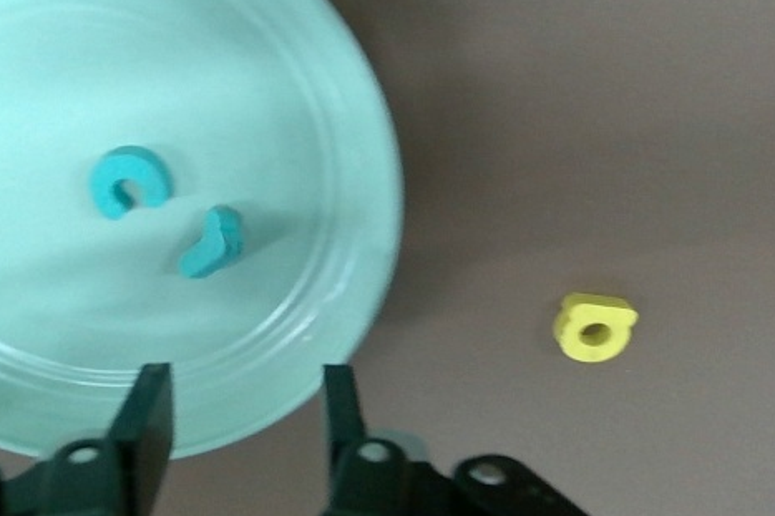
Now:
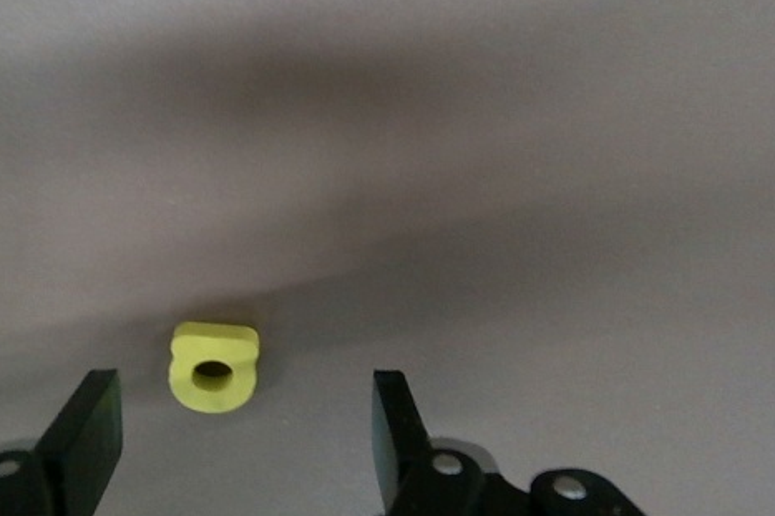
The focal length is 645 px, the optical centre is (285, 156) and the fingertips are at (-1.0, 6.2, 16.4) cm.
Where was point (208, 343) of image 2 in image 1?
[596, 309]
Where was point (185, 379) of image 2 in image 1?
[573, 336]
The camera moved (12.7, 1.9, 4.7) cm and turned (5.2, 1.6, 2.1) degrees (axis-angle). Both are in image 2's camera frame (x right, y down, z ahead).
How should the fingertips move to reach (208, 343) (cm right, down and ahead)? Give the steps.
Match in image 1: (596, 309)
Lens distortion: small
With the camera's turn undone = (596, 309) rotated by (-5.2, -1.6, -2.1) degrees = (588, 358)
Parallax in x = 588 - 208 = 380 px
Pixels from centre = 588 - 285 = 303 px
Depth = (focal length * move right - pixels from centre * move ahead) / parallax = (645 * 12.7 - 303 * 4.7) / 380 = (8191.5 - 1424.1) / 380 = 6767.4 / 380 = 17.8 cm
Right of the camera = (x - centre x) * depth / focal length = (208 - 285) * 17.8 / 645 = -2.1 cm
Down from the camera = (y - centre y) * depth / focal length = (343 - 156) * 17.8 / 645 = 5.2 cm
From the fingertips = (right, down, depth) - fingertips = (-2.1, 5.2, 17.8) - (-1.0, 6.2, 16.4) = (-1.1, -1.0, 1.4) cm
Between the fingers? maybe
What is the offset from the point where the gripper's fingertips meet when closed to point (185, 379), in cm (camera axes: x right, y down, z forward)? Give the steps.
Match in image 1: (573, 336)
Lens distortion: small
With the camera's turn undone = (573, 336) rotated by (-5.2, -1.6, -2.1) degrees = (567, 388)
Parallax in x = 567 - 185 = 382 px
Pixels from centre = 567 - 285 = 282 px
Depth = (focal length * move right - pixels from centre * move ahead) / parallax = (645 * 12.7 - 282 * 4.7) / 382 = (8191.5 - 1325.4) / 382 = 6866.1 / 382 = 18.0 cm
Right of the camera = (x - centre x) * depth / focal length = (185 - 285) * 18.0 / 645 = -2.8 cm
Down from the camera = (y - centre y) * depth / focal length = (379 - 156) * 18.0 / 645 = 6.2 cm
From the fingertips = (right, down, depth) - fingertips = (-2.8, 6.2, 18.0) - (-1.0, 6.2, 16.4) = (-1.8, 0.0, 1.6) cm
Between the fingers? no
